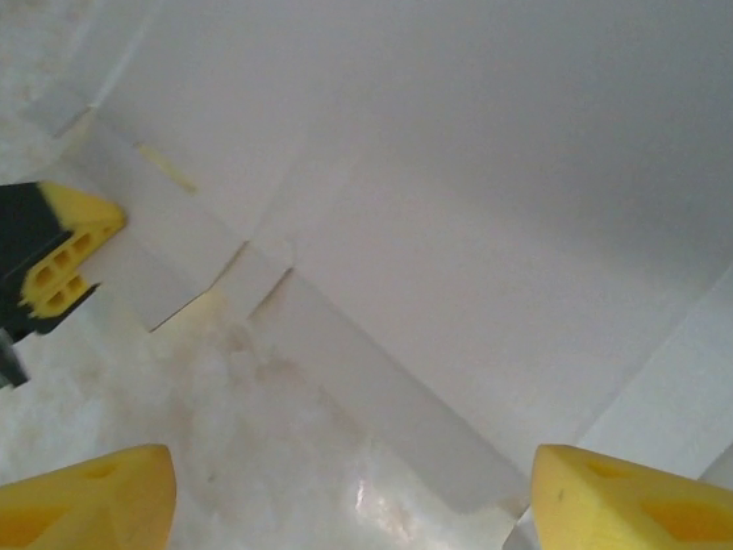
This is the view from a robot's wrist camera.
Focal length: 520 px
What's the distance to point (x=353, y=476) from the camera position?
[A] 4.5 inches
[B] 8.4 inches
B
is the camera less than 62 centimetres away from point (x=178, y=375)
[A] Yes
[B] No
A
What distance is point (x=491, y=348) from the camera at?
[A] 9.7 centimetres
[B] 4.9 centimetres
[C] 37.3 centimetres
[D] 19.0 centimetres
D
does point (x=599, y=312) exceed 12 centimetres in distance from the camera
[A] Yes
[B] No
A
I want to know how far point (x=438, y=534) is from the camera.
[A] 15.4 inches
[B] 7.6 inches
B
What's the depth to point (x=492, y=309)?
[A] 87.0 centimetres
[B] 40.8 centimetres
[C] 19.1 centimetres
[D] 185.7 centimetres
C
